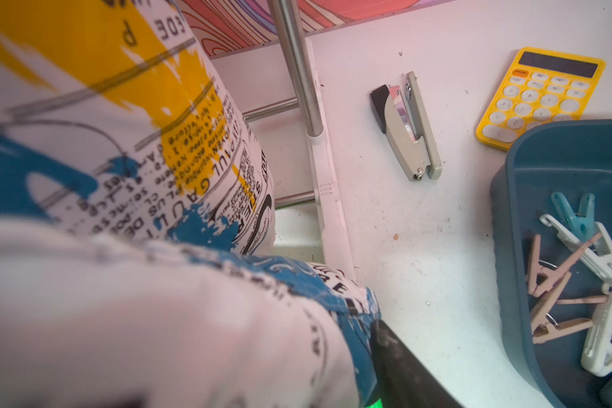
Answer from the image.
- If the arm was aimed at the yellow calculator but stopped at the stapler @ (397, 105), on which side of its target did it miss, right or left?
Options: left | right
- left
- If the box drawn around the stapler is expanded until it covers the yellow calculator too, which vertical edge of the box stays where it was, the left or right one?
Options: left | right
- left
